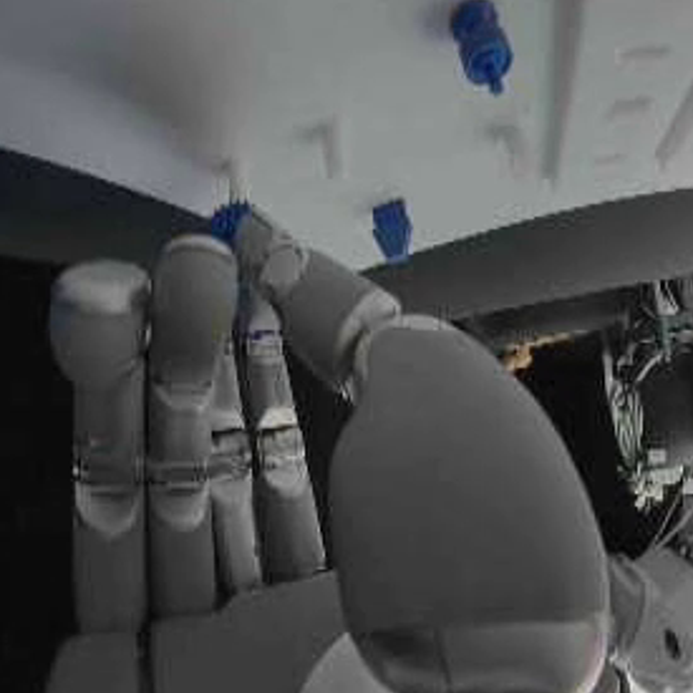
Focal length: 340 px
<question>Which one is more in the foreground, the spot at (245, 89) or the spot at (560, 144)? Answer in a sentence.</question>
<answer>Weighing the spot at (245, 89) against the spot at (560, 144) for camera distance, the nearer is the spot at (245, 89).</answer>
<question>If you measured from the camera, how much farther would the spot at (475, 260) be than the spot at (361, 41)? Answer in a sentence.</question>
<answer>The range offset of the spot at (475, 260) beyond the spot at (361, 41) is 22.7 cm.</answer>
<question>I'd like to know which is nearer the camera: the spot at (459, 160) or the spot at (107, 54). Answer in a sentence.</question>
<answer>Between the spot at (459, 160) and the spot at (107, 54), the lens is nearest to the spot at (107, 54).</answer>
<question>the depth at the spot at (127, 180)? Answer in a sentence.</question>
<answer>The spot at (127, 180) has a depth from the camera of 11.2 cm.</answer>
